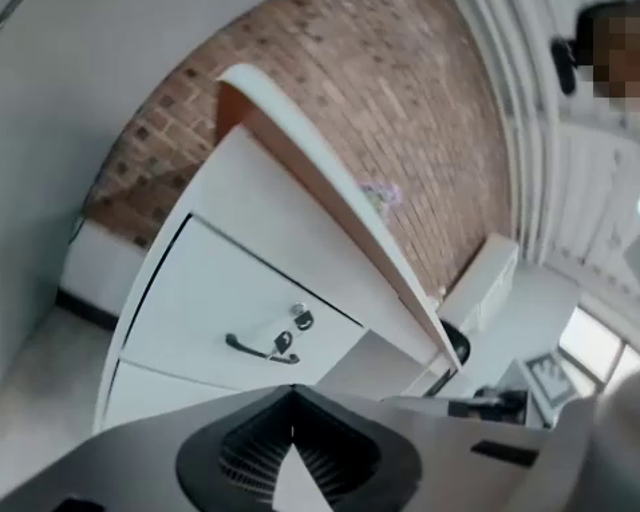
1. Is the surface at x=279, y=257 farther from the camera than the surface at x=434, y=273?
A. Yes B. No
B
2. Along the viewing direction, how far away is the black handle at x=255, y=349?
A. 408 mm B. 730 mm C. 1308 mm D. 228 mm
D
3. How far is the surface at x=322, y=352 from me, looking through this camera?
A. 295 mm B. 518 mm
A
4. Let me know the depth of the surface at x=267, y=175.
A. 52 mm B. 113 mm C. 166 mm D. 76 mm
C
5. Along the viewing direction, how far away is the surface at x=463, y=199?
A. 1282 mm B. 669 mm
A
6. Checking: how far is the surface at x=312, y=211 from my camera right now?
A. 124 mm B. 198 mm
B
7. At what distance from the camera does the surface at x=362, y=361 appear?
A. 3734 mm B. 773 mm C. 1699 mm D. 8205 mm
B
